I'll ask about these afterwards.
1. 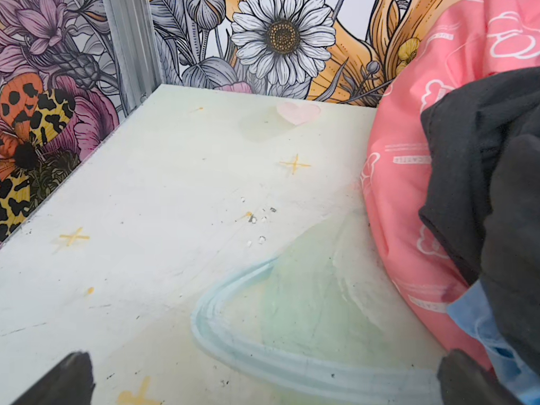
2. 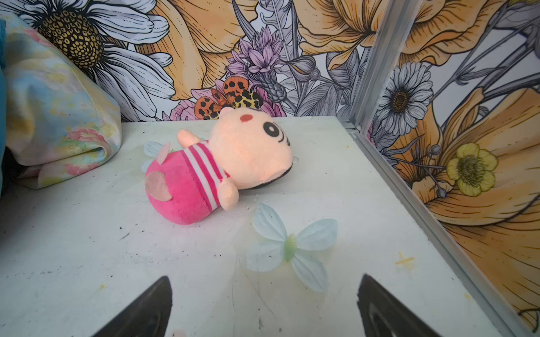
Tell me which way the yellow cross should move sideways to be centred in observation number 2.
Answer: left
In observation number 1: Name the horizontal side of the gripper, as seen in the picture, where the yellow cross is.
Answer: left
